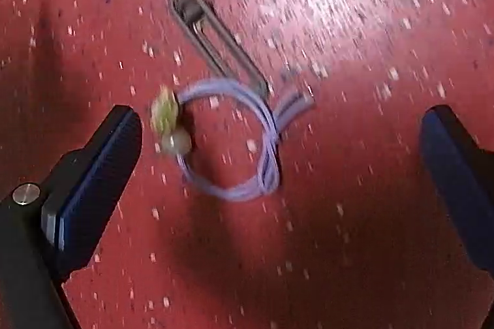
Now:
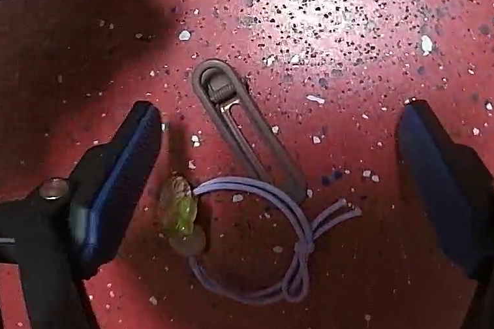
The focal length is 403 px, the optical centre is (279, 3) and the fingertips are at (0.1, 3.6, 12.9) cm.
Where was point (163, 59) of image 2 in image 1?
out of view
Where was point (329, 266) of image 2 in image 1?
[296, 156]
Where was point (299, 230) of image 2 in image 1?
[265, 123]
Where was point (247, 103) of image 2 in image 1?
[213, 19]
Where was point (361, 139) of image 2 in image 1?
[310, 40]
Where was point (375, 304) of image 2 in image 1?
[344, 194]
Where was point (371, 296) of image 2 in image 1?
[337, 184]
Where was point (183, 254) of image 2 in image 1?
[172, 156]
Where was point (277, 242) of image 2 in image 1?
[249, 137]
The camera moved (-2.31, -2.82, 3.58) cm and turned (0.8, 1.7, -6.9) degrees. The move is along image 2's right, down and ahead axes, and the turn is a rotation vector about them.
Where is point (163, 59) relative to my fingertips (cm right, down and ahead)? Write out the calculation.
In image 1: out of view, so can't triangulate
Depth ≈ 14.3 cm
Right of the camera ≈ -4.3 cm
Down from the camera ≈ 2.0 cm
Offset = (right, down, depth) − fingertips = (-4.3, 2.0, 14.3) − (0.1, 3.6, 12.9) = (-4.4, -1.6, 1.4) cm
Between the fingers? no
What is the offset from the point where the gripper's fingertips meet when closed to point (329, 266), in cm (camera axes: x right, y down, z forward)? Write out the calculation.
In image 1: (296, 156)
Lens distortion: too large to triangulate
Depth ≈ 12.0 cm
Right of the camera ≈ 1.8 cm
Down from the camera ≈ 9.3 cm
Offset = (right, down, depth) − fingertips = (1.8, 9.3, 12.0) − (0.1, 3.6, 12.9) = (1.7, 5.7, -0.9) cm
Between the fingers? no
